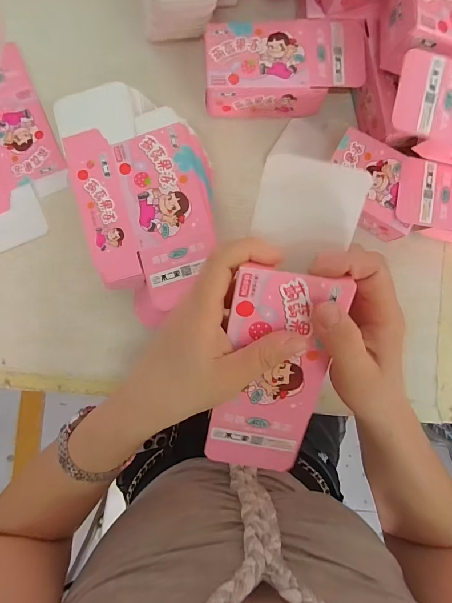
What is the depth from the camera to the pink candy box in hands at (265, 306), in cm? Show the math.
Opposite edges: (318, 161), (261, 469)
True size parallel to the image plane: about 20.7 cm
Size in pixels = sqrt((318 - 261)^2 + (469 - 161)^2) = 313 px
Focal length: about 350 px
Distance = focal length * true size / size in pixels = 350 * 20.7 / 313 = 23.1 cm
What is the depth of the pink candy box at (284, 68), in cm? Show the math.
Opposite edges: (205, 69), (365, 66)
True size parallel to the image plane: about 17.0 cm
Size in pixels = sqrt((365 - 205)^2 + (69 - 66)^2) = 160 px
Distance = focal length * true size / size in pixels = 350 * 17.0 / 160 = 37.2 cm
